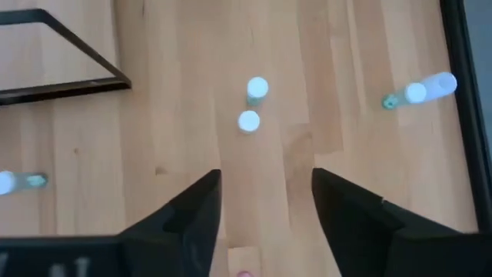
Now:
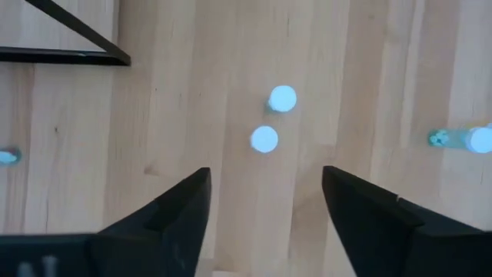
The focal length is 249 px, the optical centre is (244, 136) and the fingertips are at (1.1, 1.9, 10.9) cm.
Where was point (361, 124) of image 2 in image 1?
[326, 101]
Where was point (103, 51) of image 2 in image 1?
[111, 76]
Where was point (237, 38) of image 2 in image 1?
[213, 51]
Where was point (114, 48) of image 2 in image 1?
[120, 73]
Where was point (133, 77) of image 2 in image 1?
[134, 97]
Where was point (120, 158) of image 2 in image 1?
[133, 166]
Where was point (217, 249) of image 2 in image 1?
[227, 228]
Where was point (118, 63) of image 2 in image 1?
[121, 87]
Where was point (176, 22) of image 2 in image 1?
[164, 49]
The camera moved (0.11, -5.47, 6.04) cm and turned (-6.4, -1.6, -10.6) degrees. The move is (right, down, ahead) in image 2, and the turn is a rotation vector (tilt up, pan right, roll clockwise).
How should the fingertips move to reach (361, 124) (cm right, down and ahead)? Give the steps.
In image 1: (326, 101)
Lens distortion: small
Corrected for the turn = (326, 101) rotated by (6.4, 1.6, 10.6) degrees = (343, 89)
Disparity in y = 89 - 124 = -35 px
Pixels from centre = 89 - 136 = -47 px
Depth = (focal length * move down - pixels from centre * move ahead) / disparity = (249 * (-5.47) - (-47) * 6.04) / (-35) = (-1362.03 - (-283.88)) / (-35) = -1078.15 / (-35) = 30.8 cm
Right of the camera = (x - centre x) * depth / focal length = (361 - 244) * 30.8 / 249 = 14.5 cm
Down from the camera = (y - centre y) * depth / focal length = (124 - 136) * 30.8 / 249 = -1.5 cm
From the fingertips = (right, down, depth) - fingertips = (14.5, -1.5, 30.8) - (1.1, 1.9, 10.9) = (13.4, -3.4, 19.9) cm
Between the fingers? no
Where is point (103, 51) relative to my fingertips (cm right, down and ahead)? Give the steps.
In image 1: (111, 76)
Lens distortion: small
Corrected for the turn = (111, 76) rotated by (6.4, 1.6, 10.6) degrees = (131, 23)
Disparity in x = 131 - 103 = 28 px
Pixels from centre = 131 - 244 = -113 px
Depth = (focal length * move right - pixels from centre * move ahead) / disparity = (249 * 0.11 - (-113) * 6.04) / 28 = (27.39 - (-682.52)) / 28 = 709.91 / 28 = 25.4 cm
Right of the camera: about -14.6 cm
Down from the camera: about -8.8 cm
From the fingertips = (right, down, depth) - fingertips = (-14.6, -8.8, 25.4) - (1.1, 1.9, 10.9) = (-15.7, -10.7, 14.5) cm
Between the fingers? no
